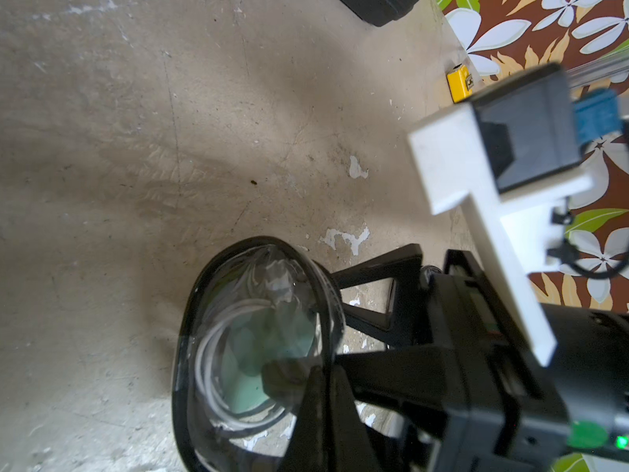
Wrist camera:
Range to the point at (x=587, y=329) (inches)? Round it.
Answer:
around 4 in
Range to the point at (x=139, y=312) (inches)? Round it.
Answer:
around 5 in
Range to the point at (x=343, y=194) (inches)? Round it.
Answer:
around 9 in
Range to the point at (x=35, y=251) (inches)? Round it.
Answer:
around 4 in
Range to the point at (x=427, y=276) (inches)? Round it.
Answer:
around 6 in
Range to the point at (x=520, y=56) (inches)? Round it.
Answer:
around 22 in
